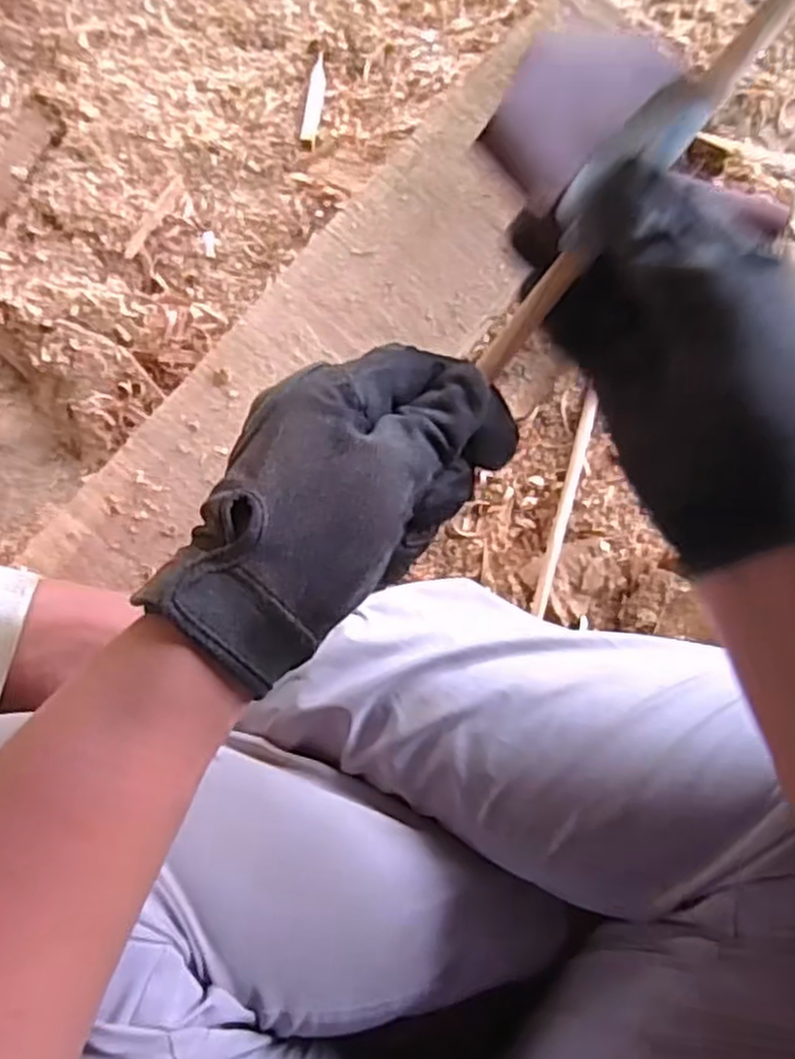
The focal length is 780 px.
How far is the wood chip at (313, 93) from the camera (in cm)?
60.4
